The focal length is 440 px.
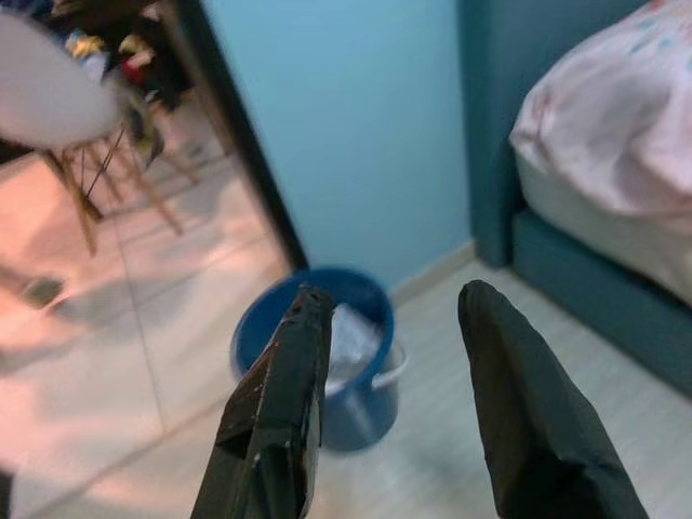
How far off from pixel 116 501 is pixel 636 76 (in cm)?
120.3

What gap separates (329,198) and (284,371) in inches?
31.11

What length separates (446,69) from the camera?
0.81 meters

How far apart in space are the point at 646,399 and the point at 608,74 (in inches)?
23.68

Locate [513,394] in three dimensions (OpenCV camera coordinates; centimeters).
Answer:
(2.6, 2.2, 7.3)

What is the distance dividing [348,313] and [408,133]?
0.37m

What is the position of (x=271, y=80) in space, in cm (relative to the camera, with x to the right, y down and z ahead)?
(-12.1, -26.9, 67.1)

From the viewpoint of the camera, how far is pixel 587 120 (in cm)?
66.6

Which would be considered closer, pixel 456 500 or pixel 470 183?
pixel 456 500

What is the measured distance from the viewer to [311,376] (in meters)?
0.07

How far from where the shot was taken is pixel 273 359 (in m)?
0.07

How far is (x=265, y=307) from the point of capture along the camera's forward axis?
87.9cm

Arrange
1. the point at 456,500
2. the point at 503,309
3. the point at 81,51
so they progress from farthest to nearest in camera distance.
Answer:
1. the point at 81,51
2. the point at 456,500
3. the point at 503,309

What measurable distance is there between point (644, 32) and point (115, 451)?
1.27 metres

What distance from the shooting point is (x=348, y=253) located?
3.109ft

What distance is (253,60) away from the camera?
64.1 centimetres

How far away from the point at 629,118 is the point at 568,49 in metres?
0.26

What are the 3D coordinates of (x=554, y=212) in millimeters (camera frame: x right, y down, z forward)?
(373, -85, 819)

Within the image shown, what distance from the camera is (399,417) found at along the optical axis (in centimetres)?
92.8

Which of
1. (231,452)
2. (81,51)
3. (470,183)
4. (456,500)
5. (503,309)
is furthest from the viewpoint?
(81,51)

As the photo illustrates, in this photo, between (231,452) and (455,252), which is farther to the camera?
(455,252)

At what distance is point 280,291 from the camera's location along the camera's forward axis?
884mm

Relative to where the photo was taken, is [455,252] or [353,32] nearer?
[353,32]
